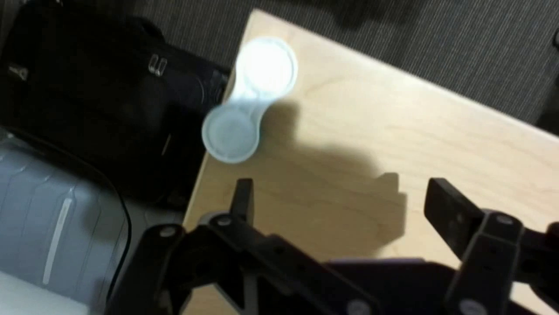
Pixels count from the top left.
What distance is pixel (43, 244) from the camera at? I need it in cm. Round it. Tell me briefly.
Depth: 81 centimeters.

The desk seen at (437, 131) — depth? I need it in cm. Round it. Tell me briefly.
About 17 centimeters from the camera.

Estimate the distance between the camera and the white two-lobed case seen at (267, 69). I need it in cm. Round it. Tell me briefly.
I'd estimate 16 centimeters.

